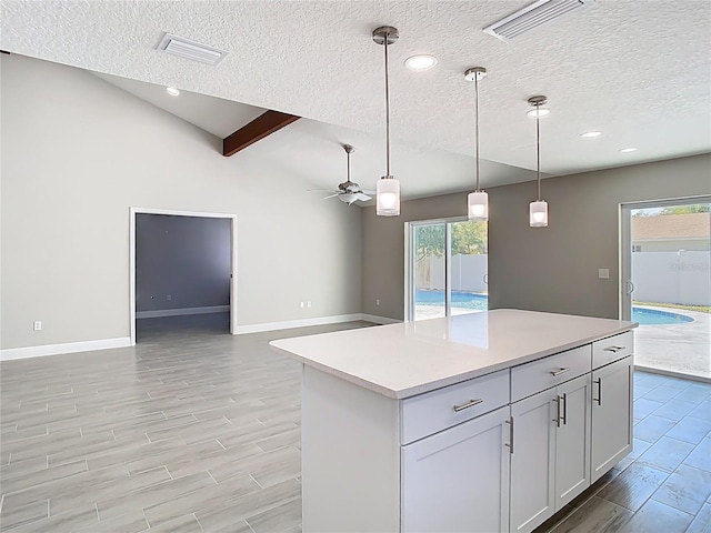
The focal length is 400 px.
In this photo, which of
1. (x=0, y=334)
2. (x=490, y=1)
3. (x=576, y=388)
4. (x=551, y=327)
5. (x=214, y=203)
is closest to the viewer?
(x=490, y=1)

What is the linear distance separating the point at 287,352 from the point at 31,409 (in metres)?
3.19

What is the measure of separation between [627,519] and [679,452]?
3.57 feet

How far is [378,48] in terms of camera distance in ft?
7.11

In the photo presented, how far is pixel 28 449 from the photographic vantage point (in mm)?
2838

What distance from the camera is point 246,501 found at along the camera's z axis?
2248mm

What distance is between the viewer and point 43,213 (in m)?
5.45

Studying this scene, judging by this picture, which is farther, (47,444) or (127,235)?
(127,235)

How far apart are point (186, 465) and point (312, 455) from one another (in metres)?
1.32

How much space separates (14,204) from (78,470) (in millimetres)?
4339

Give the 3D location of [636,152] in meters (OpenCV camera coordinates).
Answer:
(2.98, -1.21, 4.28)

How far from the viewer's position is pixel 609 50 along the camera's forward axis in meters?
2.17

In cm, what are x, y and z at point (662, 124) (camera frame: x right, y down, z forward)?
(259, -119, 339)

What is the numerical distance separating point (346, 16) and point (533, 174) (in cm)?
453

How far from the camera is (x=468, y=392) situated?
1.57 m

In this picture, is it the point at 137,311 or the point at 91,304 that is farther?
the point at 137,311

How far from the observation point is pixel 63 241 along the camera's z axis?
5.60m

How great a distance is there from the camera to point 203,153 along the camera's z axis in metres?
6.71

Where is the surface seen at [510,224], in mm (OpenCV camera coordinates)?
(2346, -631, 6098)

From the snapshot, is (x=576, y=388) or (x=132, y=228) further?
(x=132, y=228)

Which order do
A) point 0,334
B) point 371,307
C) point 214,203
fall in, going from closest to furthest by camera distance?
1. point 0,334
2. point 214,203
3. point 371,307

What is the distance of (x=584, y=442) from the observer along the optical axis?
7.15 feet

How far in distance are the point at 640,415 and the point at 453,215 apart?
163 inches
